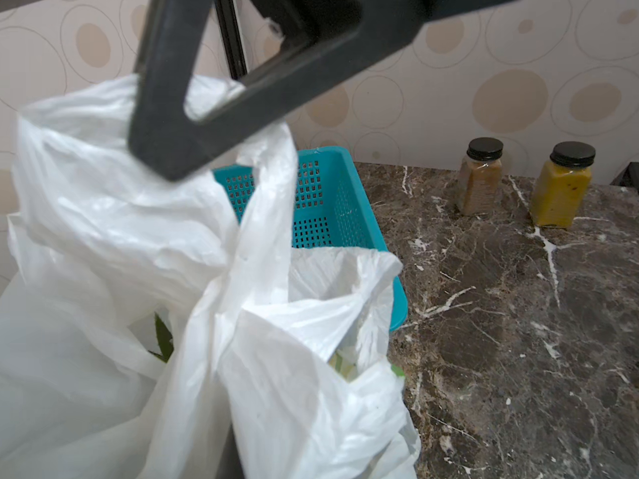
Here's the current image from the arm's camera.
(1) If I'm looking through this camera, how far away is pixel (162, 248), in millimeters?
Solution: 78
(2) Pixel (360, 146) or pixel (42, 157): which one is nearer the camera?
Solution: pixel (42, 157)
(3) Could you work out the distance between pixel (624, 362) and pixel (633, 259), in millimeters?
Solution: 157
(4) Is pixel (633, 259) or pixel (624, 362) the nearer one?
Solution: pixel (624, 362)
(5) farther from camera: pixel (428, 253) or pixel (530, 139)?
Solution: pixel (530, 139)
